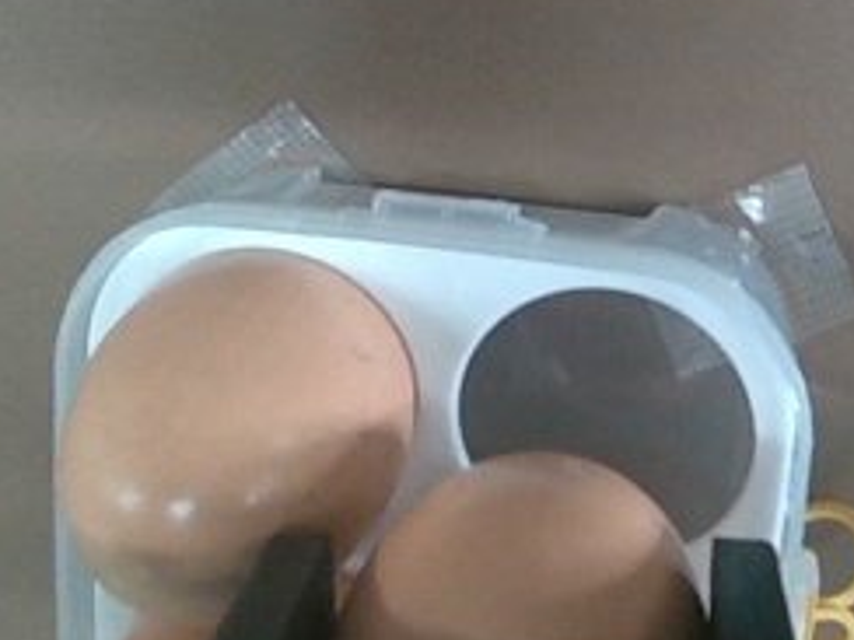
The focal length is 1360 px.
Does a 2 cm opening suffice to grasp the egg at pixel (246, 400) across its width? no
What's the depth of the egg at pixel (246, 400) in this frame? ~15.5 cm
